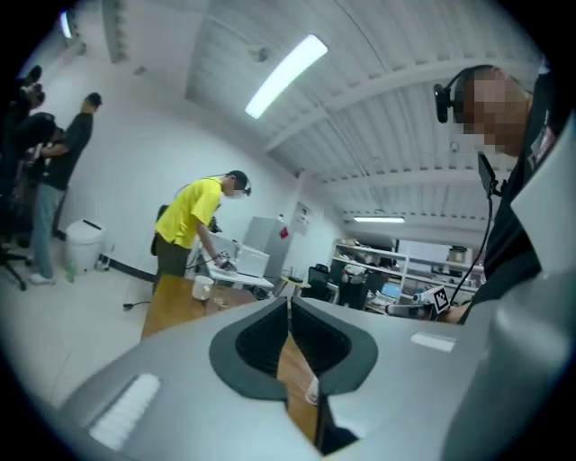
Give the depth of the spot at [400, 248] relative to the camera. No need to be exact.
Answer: roughly 16 ft
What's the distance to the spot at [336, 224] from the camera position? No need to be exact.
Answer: roughly 13 ft
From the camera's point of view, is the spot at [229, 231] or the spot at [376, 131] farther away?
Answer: the spot at [229, 231]
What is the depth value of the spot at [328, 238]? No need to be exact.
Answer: roughly 12 ft
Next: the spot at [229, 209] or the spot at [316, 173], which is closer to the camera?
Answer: the spot at [229, 209]
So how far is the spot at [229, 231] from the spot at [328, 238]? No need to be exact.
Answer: roughly 8 ft
